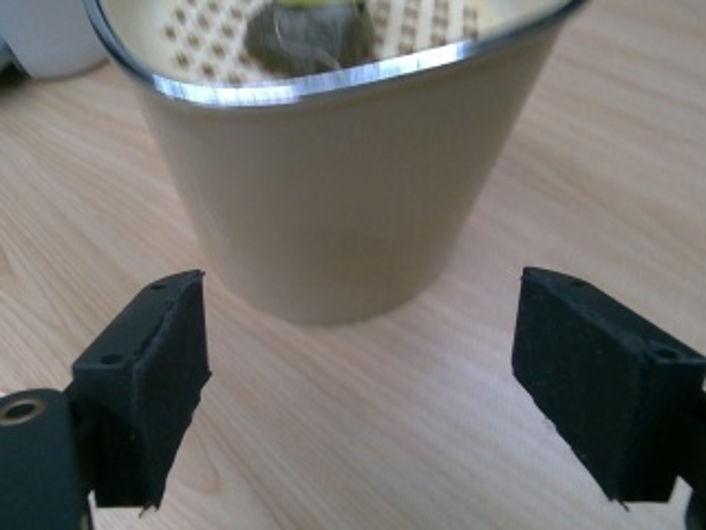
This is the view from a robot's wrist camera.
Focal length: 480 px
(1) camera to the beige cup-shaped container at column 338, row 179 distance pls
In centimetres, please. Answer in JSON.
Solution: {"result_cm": 13.6}
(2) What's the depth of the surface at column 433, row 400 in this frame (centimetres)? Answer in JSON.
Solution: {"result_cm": 19.9}
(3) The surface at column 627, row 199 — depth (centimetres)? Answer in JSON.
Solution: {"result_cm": 26.2}
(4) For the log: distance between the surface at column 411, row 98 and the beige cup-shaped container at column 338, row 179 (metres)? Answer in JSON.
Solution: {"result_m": 0.030}
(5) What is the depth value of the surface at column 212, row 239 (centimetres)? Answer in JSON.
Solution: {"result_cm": 18.9}
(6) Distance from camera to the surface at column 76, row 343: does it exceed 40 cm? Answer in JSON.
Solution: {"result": false}
